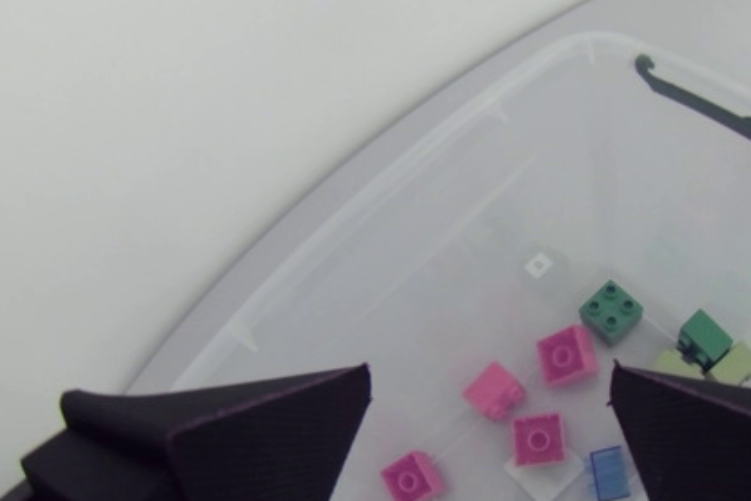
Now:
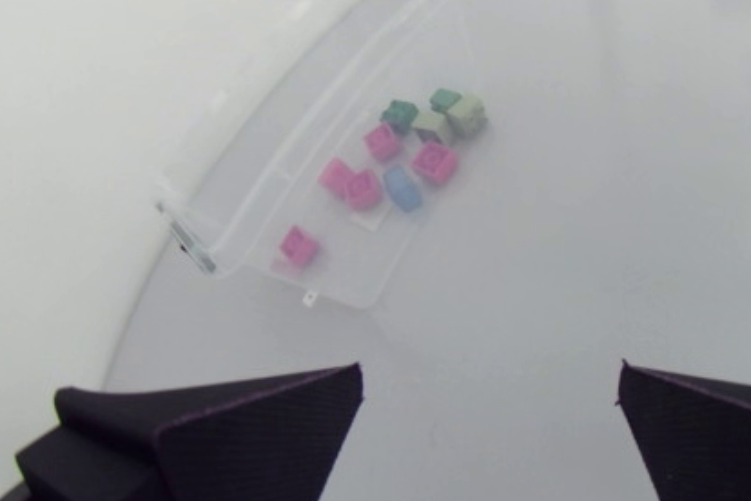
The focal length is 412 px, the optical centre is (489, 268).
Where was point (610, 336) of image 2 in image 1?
out of view
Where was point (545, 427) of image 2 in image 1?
out of view
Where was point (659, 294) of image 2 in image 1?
out of view
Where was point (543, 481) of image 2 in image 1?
out of view
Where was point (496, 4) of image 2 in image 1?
hidden
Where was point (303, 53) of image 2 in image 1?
[505, 187]
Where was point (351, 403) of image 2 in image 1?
on the gripper
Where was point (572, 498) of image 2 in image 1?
out of view
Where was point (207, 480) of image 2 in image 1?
on the gripper
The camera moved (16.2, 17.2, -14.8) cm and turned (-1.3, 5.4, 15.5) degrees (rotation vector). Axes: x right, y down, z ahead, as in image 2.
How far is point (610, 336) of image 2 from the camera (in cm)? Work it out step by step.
In image 1: out of view, so can't triangulate
Estimated depth ~ 28.8 cm
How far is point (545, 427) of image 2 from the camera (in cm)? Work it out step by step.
In image 1: out of view, so can't triangulate
Estimated depth ~ 27.7 cm
